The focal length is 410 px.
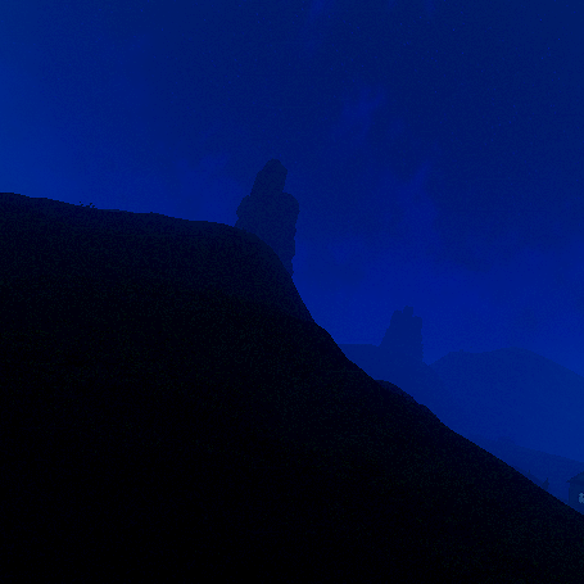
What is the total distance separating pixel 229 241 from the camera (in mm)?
43018

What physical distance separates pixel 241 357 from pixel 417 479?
36.7 ft

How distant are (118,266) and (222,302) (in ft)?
26.8

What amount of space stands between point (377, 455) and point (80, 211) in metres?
36.3

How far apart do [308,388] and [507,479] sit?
46.5 ft

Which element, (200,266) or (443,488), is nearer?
(443,488)

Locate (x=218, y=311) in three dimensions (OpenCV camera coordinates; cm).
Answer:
(-425, 118, 2501)

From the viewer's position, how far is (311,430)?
2336 centimetres

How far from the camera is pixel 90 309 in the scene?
70.7 ft

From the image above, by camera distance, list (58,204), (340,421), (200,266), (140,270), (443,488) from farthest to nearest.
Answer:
1. (58,204)
2. (200,266)
3. (140,270)
4. (340,421)
5. (443,488)

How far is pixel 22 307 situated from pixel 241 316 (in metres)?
10.8

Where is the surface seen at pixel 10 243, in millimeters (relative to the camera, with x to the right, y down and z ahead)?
(-17433, -2995, 28015)

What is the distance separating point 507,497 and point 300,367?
1454 cm

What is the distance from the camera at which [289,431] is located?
21397mm

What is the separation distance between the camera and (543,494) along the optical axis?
79.4ft

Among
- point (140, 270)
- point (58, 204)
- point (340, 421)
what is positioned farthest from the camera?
point (58, 204)

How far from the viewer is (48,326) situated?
63.0 feet

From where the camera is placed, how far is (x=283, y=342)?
26.2 m

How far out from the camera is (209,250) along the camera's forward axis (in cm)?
4008

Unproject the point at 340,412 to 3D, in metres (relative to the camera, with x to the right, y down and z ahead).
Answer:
(3.09, 7.57, 25.28)

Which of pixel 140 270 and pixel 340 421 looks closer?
pixel 340 421

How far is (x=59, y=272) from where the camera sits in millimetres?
26116

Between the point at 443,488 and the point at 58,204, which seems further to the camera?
the point at 58,204
